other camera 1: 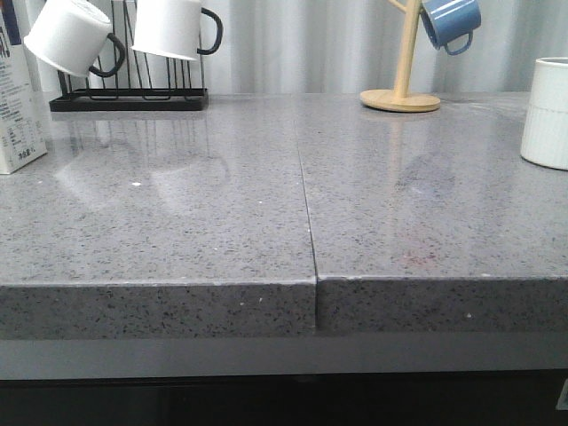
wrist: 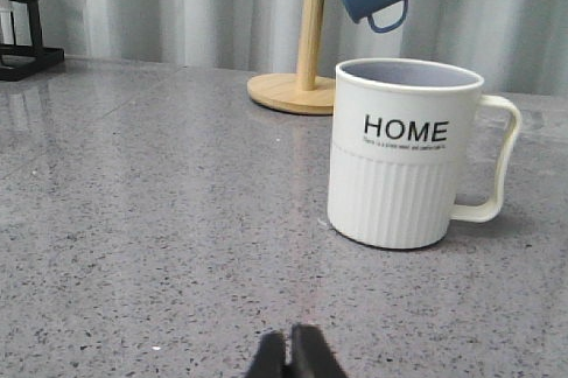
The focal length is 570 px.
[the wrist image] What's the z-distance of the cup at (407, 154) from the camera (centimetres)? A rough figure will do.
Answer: 31 centimetres
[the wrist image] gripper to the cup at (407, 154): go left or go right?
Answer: Right
